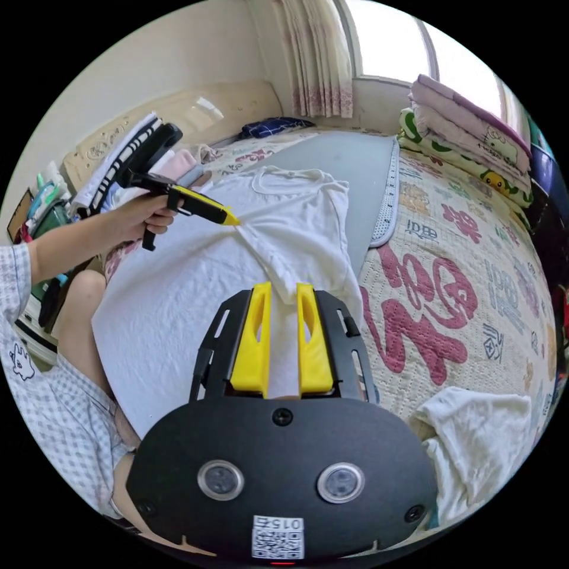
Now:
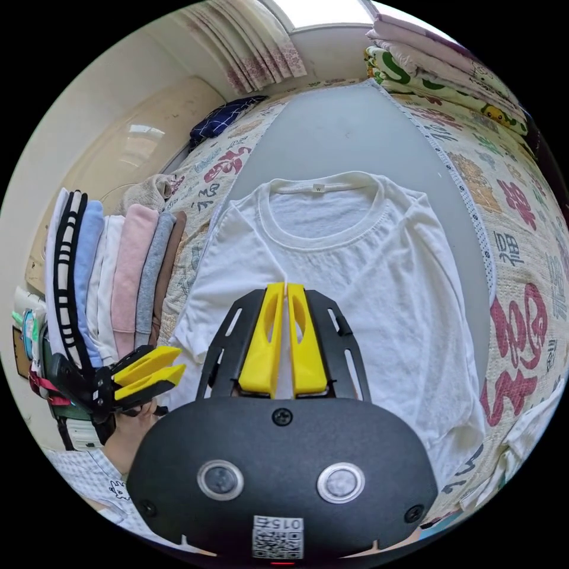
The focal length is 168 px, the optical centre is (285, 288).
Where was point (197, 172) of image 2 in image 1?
[233, 154]
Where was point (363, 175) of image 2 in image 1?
[317, 171]
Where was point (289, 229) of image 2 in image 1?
[264, 186]
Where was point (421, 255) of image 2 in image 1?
[323, 201]
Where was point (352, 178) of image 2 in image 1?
[311, 173]
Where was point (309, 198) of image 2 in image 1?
[284, 178]
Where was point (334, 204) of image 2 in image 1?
[294, 182]
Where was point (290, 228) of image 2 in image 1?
[264, 186]
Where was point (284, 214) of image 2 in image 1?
[266, 181]
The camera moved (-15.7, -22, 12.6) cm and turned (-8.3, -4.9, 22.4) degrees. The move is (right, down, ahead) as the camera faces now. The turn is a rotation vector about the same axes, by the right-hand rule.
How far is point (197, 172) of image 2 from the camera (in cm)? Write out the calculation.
In image 1: (233, 154)
Lens distortion: too large to triangulate
Depth by eye: about 61.3 cm
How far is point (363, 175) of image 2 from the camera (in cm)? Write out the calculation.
In image 1: (317, 171)
Lens distortion: too large to triangulate
Depth by eye: about 23.3 cm
